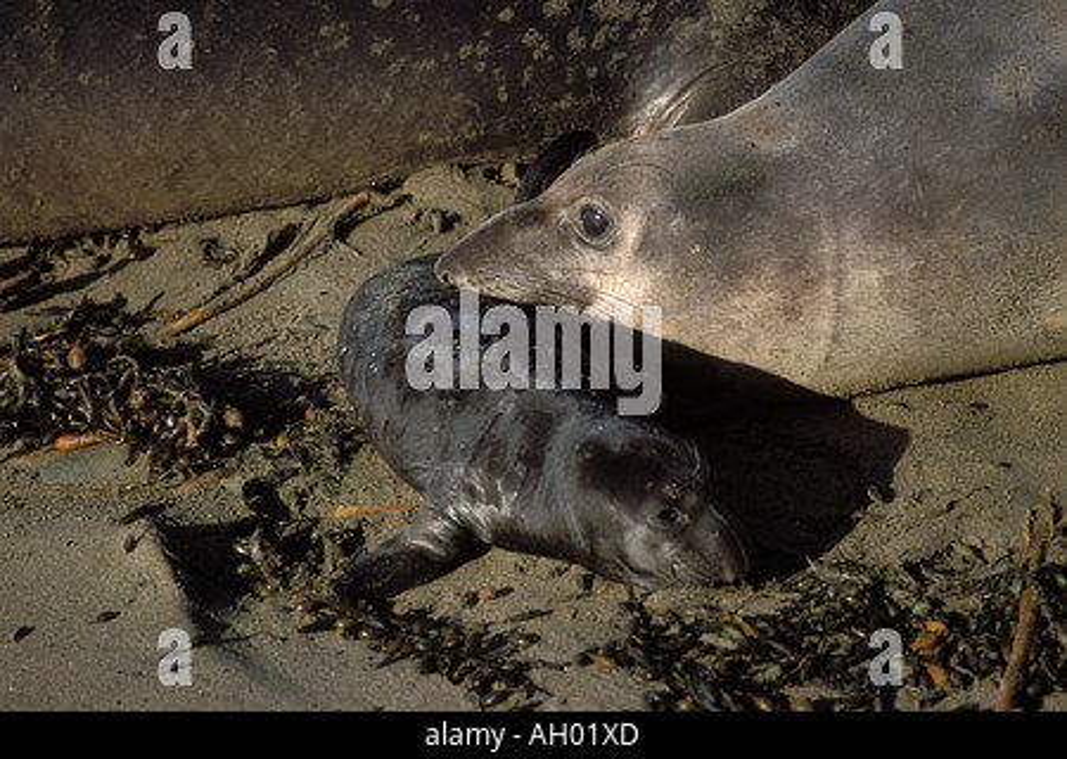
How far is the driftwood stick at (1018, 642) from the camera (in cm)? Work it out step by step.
Edge pixels: (1034, 584), (1003, 711)
Real size: about 31.0 cm
Size in the image = sqrt((1034 - 1003)^2 + (711 - 584)^2) = 131 px
Focal length: about 1460 px
Distance = focal length * real size / size in the image = 1460 * 31.0 / 131 = 345.5 cm
